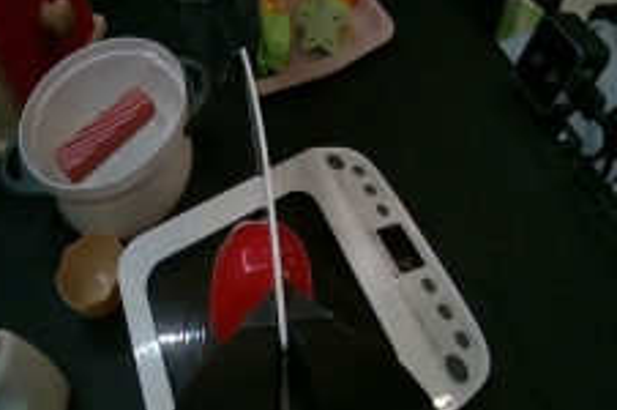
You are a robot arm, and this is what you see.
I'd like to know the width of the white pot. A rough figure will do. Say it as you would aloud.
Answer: eleven centimetres
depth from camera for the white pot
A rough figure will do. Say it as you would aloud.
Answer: twenty-five centimetres
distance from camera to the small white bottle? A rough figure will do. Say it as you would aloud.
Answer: nineteen centimetres
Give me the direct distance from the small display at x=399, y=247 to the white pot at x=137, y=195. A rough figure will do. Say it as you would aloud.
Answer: fifteen centimetres
